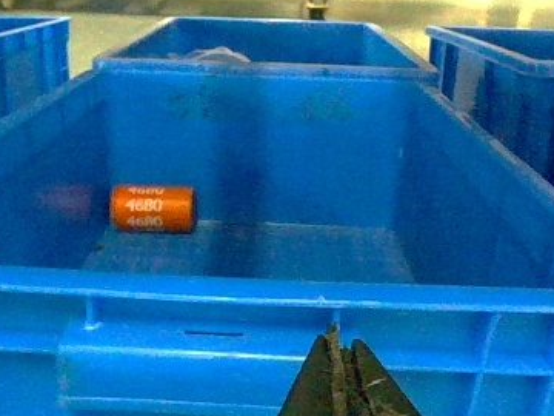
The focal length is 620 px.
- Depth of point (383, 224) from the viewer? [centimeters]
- 62.6 cm
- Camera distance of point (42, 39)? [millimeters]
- 904 mm
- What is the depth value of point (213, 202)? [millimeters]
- 626 mm
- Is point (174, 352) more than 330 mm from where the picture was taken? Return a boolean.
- false
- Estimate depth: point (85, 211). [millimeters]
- 538 mm
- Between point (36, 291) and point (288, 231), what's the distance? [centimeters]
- 43.1 cm
